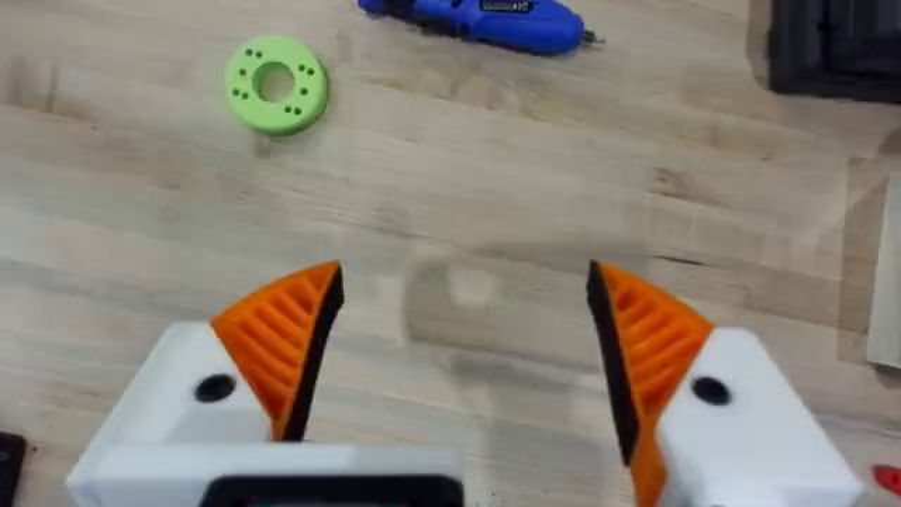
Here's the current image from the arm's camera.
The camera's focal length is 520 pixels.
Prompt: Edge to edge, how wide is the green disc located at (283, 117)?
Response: about 0.090 meters

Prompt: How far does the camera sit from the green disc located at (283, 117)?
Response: about 0.463 meters

